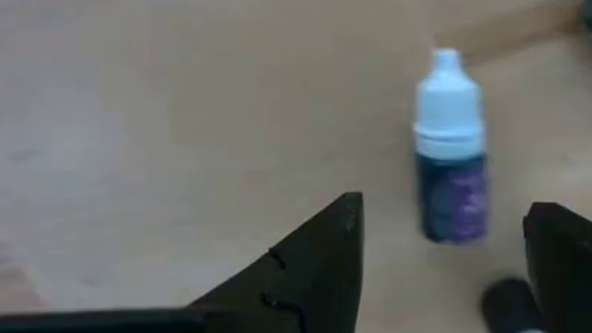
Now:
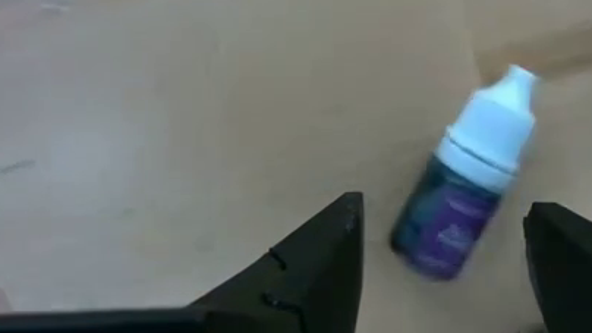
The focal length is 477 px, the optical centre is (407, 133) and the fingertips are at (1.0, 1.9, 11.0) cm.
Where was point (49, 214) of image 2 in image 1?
[52, 198]
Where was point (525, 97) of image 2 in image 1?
[465, 78]
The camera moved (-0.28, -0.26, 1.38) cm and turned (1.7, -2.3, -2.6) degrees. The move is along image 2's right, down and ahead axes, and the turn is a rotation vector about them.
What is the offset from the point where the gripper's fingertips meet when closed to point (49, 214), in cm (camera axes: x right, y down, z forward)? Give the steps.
In image 1: (52, 198)
Lens distortion: small
Corrected for the turn = (52, 198) rotated by (-1.7, 2.3, 2.6) degrees = (77, 195)
Shift in x = 77 - 49 = 28 px
Pixels from centre = 77 - 407 = -330 px
Depth = (focal length * move right - pixels from centre * move ahead) / shift = (477 * (-0.28) - (-330) * 1.38) / 28 = (-133.56 - (-455.4)) / 28 = 321.84 / 28 = 11.5 cm
Right of the camera ~ -8.8 cm
Down from the camera ~ 2.0 cm
From the fingertips = (right, down, depth) - fingertips = (-8.8, 2.0, 11.5) - (1.0, 1.9, 11.0) = (-9.8, 0.1, 0.5) cm
Between the fingers? no
